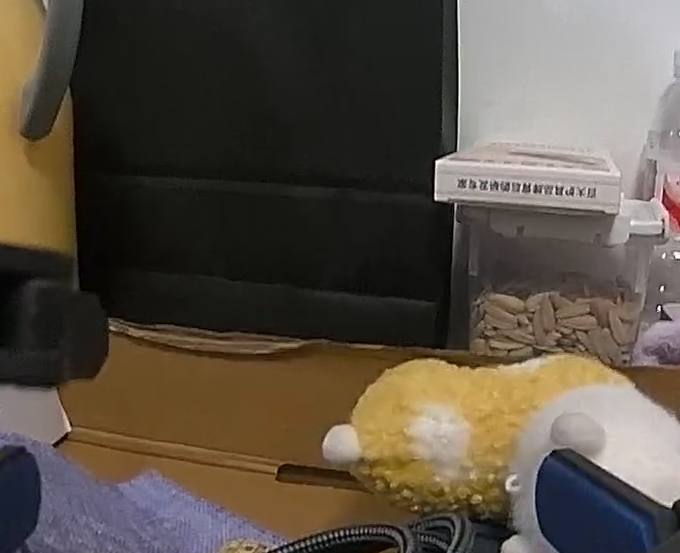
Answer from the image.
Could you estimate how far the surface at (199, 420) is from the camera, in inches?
Approximately 14.3 in.

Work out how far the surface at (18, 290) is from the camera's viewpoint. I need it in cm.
Maybe 9.4 cm.

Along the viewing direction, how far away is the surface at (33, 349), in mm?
Its depth is about 93 mm.

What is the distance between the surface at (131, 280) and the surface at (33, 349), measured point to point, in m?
About 0.419 m, straight-line.

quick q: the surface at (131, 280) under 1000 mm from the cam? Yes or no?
yes

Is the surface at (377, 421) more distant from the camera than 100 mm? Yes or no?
yes

